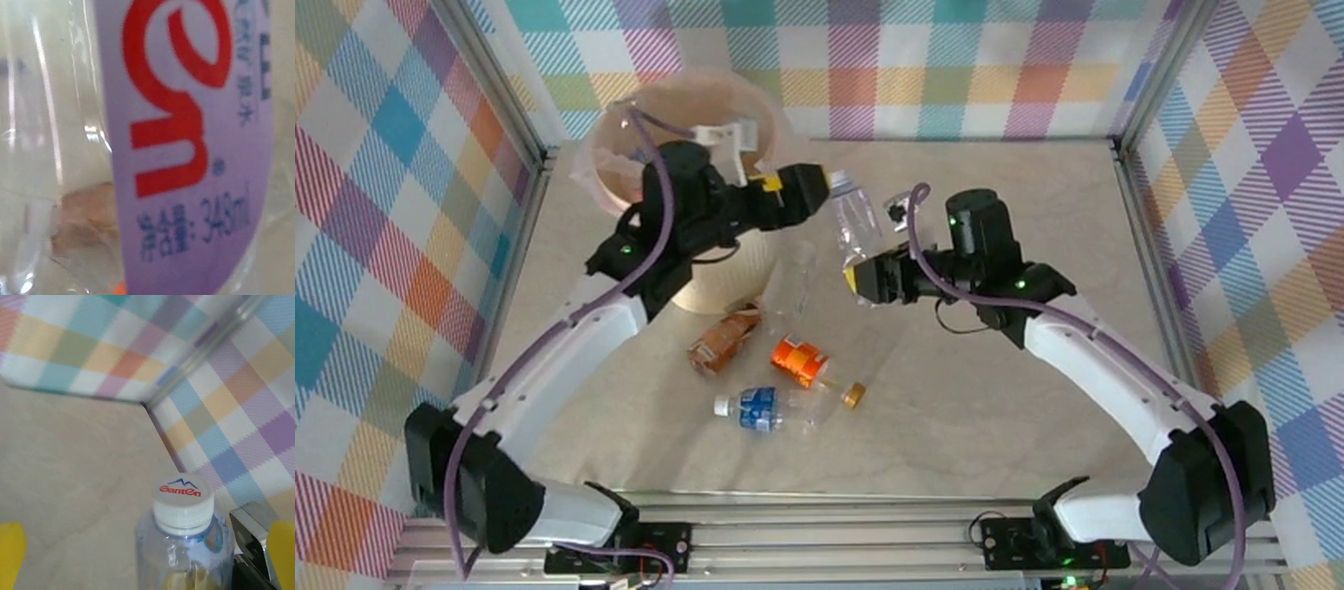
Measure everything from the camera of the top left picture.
Prompt: Guess how far the spot at pixel (270, 221) is from the lens. Measure in meters. Just the number.
Response: 0.323

Prompt: Quick one: depth of the spot at pixel (294, 95)? Measure in meters. Just the number.
Response: 0.388

Prompt: What is the depth value of the spot at pixel (289, 238)? Measure in meters. Just the number.
Response: 0.317

Prompt: What's the depth of the spot at pixel (286, 286) in this frame? Measure in meters. Just the number.
Response: 0.298

